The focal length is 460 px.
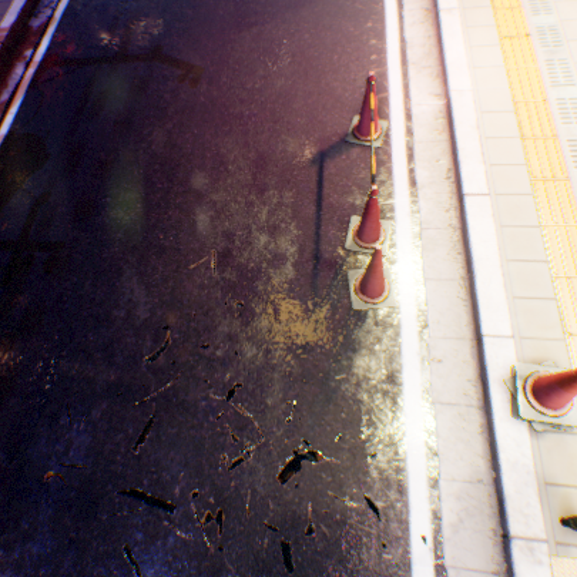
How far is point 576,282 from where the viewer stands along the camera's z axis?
4049 millimetres

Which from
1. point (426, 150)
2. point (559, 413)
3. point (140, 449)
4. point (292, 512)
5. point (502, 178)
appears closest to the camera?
point (559, 413)

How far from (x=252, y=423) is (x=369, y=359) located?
115 centimetres

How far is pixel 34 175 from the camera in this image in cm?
534

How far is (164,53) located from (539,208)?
200 inches

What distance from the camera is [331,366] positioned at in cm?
416

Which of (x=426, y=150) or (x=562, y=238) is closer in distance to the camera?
(x=562, y=238)

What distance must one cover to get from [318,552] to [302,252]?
248cm

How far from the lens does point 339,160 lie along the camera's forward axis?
500 centimetres

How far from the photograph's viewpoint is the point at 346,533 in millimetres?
3700

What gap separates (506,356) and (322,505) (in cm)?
185

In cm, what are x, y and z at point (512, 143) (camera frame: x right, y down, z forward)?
(222, -148, 463)

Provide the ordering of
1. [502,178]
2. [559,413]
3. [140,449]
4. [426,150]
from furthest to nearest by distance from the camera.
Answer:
[426,150] > [502,178] > [140,449] > [559,413]

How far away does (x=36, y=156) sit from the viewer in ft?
17.9

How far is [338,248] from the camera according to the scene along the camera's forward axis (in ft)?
15.1

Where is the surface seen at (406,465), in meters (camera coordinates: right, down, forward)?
(0.89, 1.34, 3.84)

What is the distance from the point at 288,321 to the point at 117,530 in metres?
2.20

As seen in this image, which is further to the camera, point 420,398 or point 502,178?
point 502,178

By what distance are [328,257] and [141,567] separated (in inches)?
119

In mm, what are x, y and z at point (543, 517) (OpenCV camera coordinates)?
(1697, 1513, 3466)

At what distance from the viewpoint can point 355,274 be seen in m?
4.45

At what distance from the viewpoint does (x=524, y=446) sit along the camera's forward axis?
11.9 feet

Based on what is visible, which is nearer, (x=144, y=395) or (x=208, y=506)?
(x=208, y=506)
